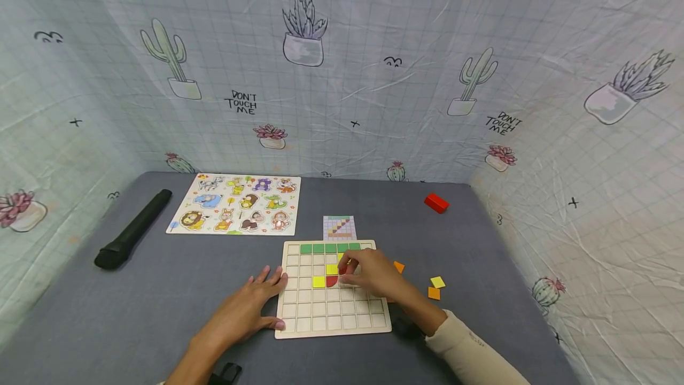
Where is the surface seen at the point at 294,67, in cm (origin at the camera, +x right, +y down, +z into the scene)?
(-10.4, -28.7, 51.5)

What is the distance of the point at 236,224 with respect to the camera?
0.630 metres

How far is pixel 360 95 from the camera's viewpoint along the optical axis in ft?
1.881

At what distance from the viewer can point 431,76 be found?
54.4 centimetres

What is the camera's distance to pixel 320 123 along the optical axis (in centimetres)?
62.2

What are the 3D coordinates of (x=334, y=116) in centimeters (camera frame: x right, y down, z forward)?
(-2.5, -20.8, 61.0)

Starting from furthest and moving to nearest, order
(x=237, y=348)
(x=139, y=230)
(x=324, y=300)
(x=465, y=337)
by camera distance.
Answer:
1. (x=139, y=230)
2. (x=324, y=300)
3. (x=237, y=348)
4. (x=465, y=337)

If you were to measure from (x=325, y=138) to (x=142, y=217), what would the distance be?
1.614ft

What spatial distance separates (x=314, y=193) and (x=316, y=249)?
0.206m

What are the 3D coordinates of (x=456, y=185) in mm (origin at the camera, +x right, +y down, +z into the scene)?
(369, -35, 830)

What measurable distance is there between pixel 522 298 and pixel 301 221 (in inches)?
21.64

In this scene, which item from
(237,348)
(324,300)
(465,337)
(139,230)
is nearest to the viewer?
(465,337)

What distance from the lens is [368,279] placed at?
1.494ft

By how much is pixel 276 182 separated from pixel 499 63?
2.058 feet

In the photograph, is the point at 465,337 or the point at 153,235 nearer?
the point at 465,337

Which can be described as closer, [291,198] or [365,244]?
[365,244]

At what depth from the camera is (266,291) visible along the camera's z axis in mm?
461

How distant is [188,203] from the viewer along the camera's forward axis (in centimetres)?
66.0

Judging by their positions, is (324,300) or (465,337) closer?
(465,337)

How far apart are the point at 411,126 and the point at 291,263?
47.2cm

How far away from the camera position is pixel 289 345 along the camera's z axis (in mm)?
454

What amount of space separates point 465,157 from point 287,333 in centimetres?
67.5

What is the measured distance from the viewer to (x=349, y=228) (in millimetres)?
657
